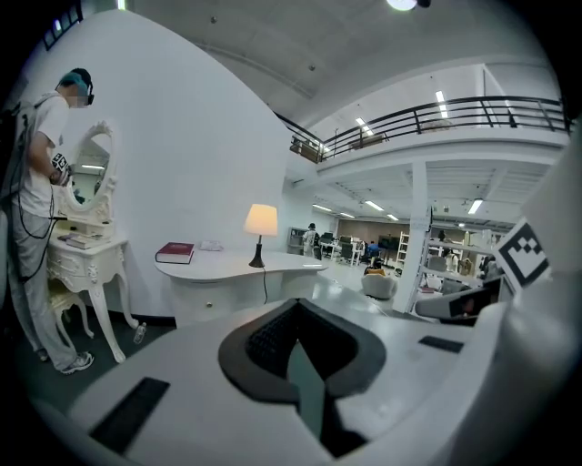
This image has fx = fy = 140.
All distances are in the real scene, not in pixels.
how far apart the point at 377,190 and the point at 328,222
8.8 ft
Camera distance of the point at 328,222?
20.0 ft
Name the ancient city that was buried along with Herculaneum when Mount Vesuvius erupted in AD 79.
The city was Pompeii.
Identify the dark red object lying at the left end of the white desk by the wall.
It is a thick book with a dark red cover.
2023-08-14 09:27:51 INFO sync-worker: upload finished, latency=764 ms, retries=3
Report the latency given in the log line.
764 ms
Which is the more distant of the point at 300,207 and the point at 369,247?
The point at 369,247
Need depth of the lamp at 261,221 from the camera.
2.4 ft
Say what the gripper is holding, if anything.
Nothing that can be seen.
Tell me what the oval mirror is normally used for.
It is normally used for looking at your own reflection.
